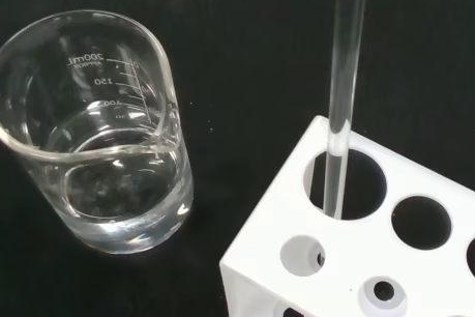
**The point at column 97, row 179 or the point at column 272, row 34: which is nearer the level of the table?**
The point at column 272, row 34

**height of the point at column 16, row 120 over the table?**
83 millimetres

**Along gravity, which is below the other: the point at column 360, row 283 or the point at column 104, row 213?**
The point at column 104, row 213

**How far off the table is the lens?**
292 millimetres

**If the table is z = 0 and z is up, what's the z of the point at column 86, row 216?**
45 millimetres

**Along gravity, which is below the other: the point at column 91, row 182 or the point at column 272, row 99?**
The point at column 272, row 99

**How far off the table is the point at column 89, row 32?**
90 millimetres

